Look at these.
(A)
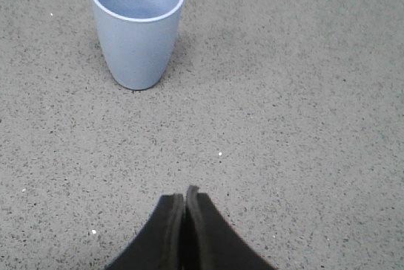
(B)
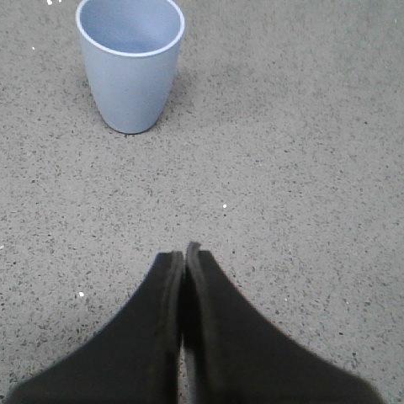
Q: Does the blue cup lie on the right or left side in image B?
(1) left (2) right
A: 1
